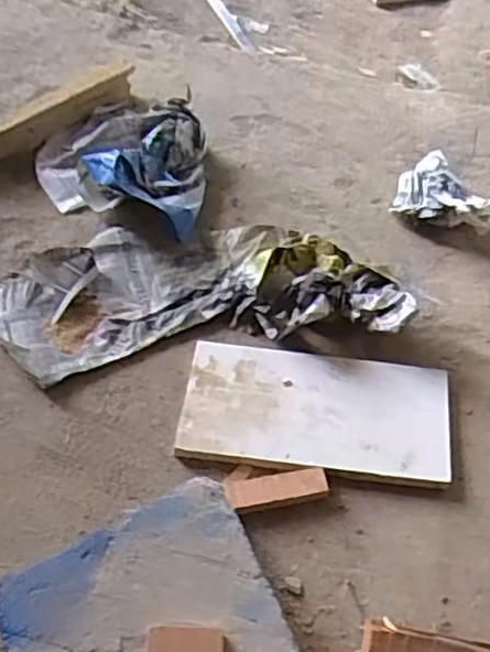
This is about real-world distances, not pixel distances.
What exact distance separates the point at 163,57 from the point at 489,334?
628mm

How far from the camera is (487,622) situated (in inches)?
23.02

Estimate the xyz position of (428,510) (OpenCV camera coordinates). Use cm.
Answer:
(18.0, 18.1, 65.4)

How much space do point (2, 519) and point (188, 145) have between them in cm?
50.7

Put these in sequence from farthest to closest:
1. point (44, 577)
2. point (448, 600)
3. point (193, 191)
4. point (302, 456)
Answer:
point (193, 191)
point (302, 456)
point (448, 600)
point (44, 577)

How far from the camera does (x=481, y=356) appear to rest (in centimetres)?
77.8

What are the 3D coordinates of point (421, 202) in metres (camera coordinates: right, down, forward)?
(0.218, -0.147, 0.879)

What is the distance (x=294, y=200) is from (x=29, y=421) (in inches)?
17.05

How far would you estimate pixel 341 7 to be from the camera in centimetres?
127.5

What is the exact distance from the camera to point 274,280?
809 mm

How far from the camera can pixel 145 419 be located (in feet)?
2.322

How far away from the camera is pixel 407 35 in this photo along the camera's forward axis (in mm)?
1233

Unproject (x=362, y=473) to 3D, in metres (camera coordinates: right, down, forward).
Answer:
(0.116, 0.145, 0.664)

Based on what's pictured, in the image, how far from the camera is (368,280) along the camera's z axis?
0.769 m

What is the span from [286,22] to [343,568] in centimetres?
94.5

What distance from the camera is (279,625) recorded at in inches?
20.13

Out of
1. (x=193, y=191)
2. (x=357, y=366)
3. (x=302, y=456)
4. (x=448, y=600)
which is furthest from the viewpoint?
(x=193, y=191)

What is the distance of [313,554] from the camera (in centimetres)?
62.3

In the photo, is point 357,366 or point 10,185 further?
point 10,185

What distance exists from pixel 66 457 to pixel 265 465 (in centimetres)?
19.5

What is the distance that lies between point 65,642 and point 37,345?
1.117ft

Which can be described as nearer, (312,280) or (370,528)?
(370,528)

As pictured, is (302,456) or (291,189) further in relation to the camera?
(291,189)
